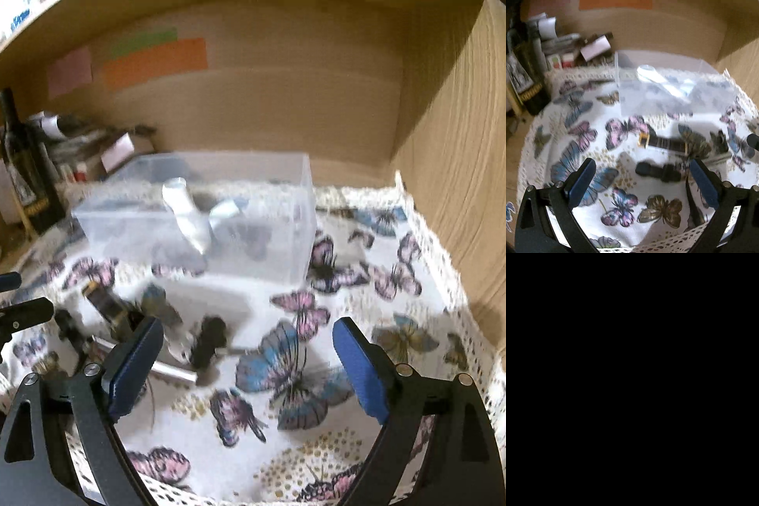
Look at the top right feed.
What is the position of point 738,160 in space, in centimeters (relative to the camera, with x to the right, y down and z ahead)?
(20.2, 6.8, 15.4)

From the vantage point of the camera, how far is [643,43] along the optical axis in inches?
12.10

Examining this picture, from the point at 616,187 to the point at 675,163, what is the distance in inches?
3.51

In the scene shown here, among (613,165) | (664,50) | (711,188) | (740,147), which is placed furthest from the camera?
(664,50)

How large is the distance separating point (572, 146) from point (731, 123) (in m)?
0.335

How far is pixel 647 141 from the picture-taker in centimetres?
16.9

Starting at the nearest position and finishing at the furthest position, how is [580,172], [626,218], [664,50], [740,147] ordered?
[580,172], [626,218], [740,147], [664,50]

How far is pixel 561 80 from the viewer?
0.238 m

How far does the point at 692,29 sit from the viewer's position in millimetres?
264

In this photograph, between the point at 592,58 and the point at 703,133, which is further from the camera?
the point at 592,58

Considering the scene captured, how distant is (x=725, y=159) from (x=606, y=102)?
0.817 ft

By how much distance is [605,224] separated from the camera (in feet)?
0.331

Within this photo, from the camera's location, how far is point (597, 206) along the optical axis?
11.5 cm

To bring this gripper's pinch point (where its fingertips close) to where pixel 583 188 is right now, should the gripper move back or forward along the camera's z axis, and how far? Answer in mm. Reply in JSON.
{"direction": "back", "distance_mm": 52}

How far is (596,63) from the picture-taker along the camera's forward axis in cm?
25.3

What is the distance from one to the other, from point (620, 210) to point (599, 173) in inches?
2.14

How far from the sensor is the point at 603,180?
0.452 feet

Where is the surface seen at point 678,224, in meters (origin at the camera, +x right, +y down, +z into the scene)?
(0.053, 0.121, 0.101)

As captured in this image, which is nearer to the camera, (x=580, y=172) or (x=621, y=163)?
(x=580, y=172)

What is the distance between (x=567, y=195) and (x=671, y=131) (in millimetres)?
177

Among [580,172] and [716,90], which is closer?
[580,172]

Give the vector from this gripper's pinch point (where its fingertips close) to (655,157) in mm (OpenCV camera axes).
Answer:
(20, 10, 32)

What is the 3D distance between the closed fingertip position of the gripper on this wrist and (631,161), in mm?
33

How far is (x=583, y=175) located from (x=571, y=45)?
253mm

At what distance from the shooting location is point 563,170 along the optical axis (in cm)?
13.8

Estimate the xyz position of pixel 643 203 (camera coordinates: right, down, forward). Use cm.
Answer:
(1.1, 9.3, 12.2)

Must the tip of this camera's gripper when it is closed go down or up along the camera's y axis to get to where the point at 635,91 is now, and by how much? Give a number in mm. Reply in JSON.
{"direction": "up", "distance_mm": 84}
